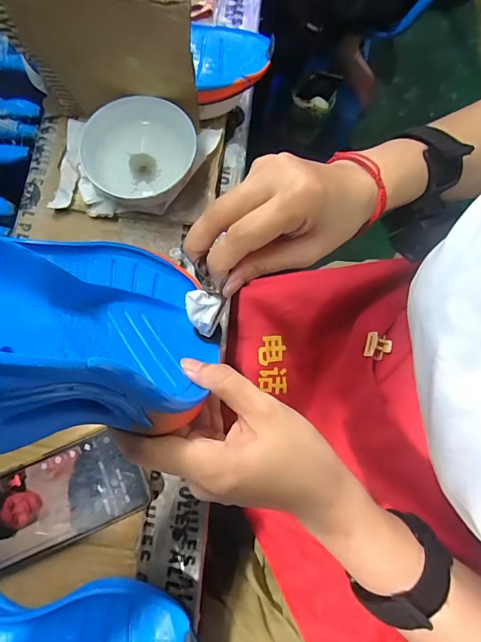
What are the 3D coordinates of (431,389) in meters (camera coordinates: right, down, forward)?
(0.112, 0.040, 0.257)

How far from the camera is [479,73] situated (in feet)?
4.51

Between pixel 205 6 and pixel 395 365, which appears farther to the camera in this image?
pixel 205 6

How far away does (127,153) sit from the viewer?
40.4cm

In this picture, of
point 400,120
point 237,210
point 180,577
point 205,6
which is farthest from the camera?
point 400,120

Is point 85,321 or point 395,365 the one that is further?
point 395,365

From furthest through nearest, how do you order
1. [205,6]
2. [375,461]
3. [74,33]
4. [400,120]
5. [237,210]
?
1. [400,120]
2. [205,6]
3. [375,461]
4. [74,33]
5. [237,210]

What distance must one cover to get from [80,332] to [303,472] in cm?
13.7

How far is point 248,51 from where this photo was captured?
416 millimetres

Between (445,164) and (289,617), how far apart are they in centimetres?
44.6

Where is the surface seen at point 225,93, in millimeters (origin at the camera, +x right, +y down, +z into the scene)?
(-18, -232, 402)

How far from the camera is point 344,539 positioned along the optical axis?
0.781 ft

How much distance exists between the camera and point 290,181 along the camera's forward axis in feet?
0.76

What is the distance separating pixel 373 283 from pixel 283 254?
0.21 meters

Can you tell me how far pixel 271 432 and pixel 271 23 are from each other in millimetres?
789

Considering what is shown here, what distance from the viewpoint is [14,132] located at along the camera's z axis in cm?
46.9

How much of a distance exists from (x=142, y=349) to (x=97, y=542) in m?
0.23

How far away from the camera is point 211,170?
425 millimetres

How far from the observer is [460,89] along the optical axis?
1.34 meters

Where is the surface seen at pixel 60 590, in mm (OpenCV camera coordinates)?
(-157, 231, 340)

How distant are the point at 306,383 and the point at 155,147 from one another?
304mm

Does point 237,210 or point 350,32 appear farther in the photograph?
point 350,32

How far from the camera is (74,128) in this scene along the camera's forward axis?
41.2cm
